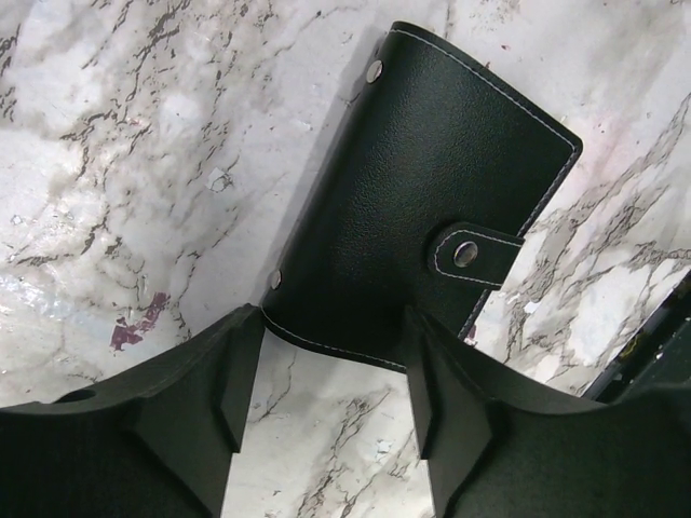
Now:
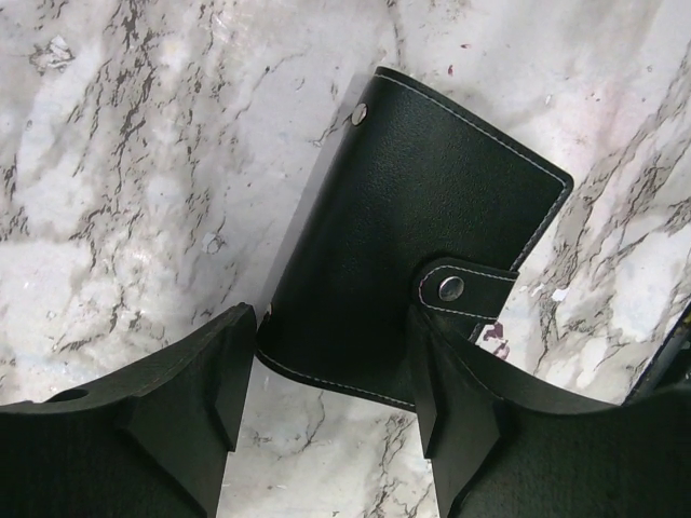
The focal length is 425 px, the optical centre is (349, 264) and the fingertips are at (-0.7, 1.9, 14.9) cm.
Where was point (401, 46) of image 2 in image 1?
[449, 30]
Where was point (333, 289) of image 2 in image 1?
[341, 253]
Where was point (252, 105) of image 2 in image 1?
[294, 46]
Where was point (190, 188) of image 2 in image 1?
[210, 116]
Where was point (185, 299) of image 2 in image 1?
[175, 235]
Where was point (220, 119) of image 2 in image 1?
[259, 51]
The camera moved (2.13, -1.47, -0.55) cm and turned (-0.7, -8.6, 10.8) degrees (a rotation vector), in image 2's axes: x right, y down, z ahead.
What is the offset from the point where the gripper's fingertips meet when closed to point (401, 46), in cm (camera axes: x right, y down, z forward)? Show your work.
Same point in image 1: (449, 30)
Lens distortion: small
With the camera's turn undone = (449, 30) rotated by (0.7, 8.6, -10.8) degrees = (470, -8)
Parallax in x = 470 − 401 = 69 px
Pixels from centre = 470 − 349 = 121 px
Depth = (focal length × move right − pixels from centre × move ahead) / parallax = (425 × 2.13 − 121 × (-0.55)) / 69 = (905.25 − (-66.55)) / 69 = 971.8 / 69 = 14.1 cm
Right of the camera = (x − centre x) × depth / focal length = (401 − 349) × 14.1 / 425 = 1.7 cm
Down from the camera = (y − centre y) × depth / focal length = (46 − 264) × 14.1 / 425 = -7.2 cm
From the fingertips = (right, down, depth) − fingertips = (1.7, -7.2, 14.1) − (-0.7, 1.9, 14.9) = (2.4, -9.1, -0.8) cm
Is that point where the fingertips would close? no
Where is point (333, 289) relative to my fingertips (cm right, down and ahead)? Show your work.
Same point in image 1: (341, 253)
Lens distortion: small
With the camera's turn undone = (341, 253) rotated by (0.7, 8.6, -10.8) degrees = (402, 243)
Parallax in x = 402 − 333 = 69 px
Pixels from centre = 402 − 349 = 53 px
Depth = (focal length × move right − pixels from centre × move ahead) / parallax = (425 × 2.13 − 53 × (-0.55)) / 69 = (905.25 − (-29.15)) / 69 = 934.4 / 69 = 13.5 cm
Right of the camera = (x − centre x) × depth / focal length = (333 − 349) × 13.5 / 425 = -0.5 cm
Down from the camera = (y − centre y) × depth / focal length = (289 − 264) × 13.5 / 425 = 0.8 cm
From the fingertips = (right, down, depth) − fingertips = (-0.5, 0.8, 13.5) − (-0.7, 1.9, 14.9) = (0.2, -1.1, -1.4) cm
Is that point where the fingertips would close? maybe
